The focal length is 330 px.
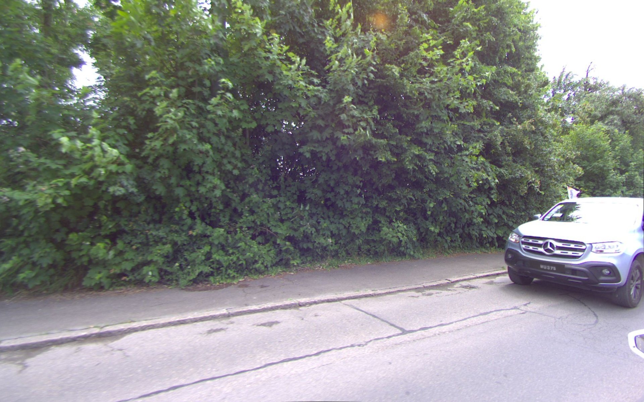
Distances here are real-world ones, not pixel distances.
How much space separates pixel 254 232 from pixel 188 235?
1.37m

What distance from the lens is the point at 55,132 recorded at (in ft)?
14.1

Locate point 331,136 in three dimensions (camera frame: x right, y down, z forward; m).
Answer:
(0.15, -1.30, 6.64)

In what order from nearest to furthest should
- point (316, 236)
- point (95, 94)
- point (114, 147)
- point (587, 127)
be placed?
point (95, 94)
point (114, 147)
point (316, 236)
point (587, 127)

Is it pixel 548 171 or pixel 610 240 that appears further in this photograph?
pixel 548 171

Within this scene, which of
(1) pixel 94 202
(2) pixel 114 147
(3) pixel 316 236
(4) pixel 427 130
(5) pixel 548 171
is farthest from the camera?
(5) pixel 548 171

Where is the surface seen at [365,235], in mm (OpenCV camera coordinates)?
(1016, 762, 8189)

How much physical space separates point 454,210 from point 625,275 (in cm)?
446

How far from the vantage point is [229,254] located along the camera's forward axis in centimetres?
624

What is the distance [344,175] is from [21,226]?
551cm

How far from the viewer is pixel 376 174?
8158 millimetres

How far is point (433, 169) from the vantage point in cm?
816

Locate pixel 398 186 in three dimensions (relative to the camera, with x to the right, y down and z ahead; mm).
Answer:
(1853, -421, 8260)

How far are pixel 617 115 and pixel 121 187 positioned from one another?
2728 cm

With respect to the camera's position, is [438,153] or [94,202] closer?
[94,202]

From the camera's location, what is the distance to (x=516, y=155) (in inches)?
420

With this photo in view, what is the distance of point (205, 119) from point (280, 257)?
10.1 ft

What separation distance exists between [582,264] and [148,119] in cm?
740

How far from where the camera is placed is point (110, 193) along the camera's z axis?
4688 mm

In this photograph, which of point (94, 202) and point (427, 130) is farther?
point (427, 130)

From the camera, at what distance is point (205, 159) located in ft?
17.5

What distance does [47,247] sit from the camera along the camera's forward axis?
15.6ft

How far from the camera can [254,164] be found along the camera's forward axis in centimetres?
663
